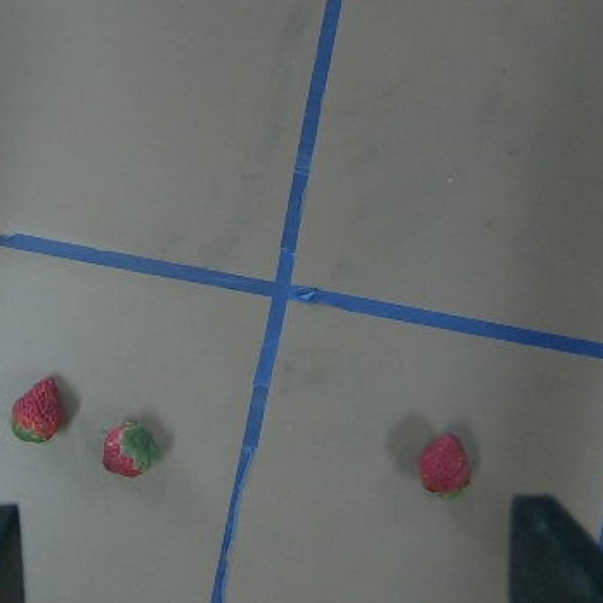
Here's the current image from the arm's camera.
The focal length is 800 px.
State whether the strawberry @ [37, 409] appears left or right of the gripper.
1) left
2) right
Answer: 1) left
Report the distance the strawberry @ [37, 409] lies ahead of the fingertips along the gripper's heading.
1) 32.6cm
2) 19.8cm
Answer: 1) 32.6cm
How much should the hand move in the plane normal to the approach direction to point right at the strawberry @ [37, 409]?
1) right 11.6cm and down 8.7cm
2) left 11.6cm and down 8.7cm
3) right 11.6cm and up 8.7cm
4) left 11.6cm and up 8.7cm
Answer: 2) left 11.6cm and down 8.7cm
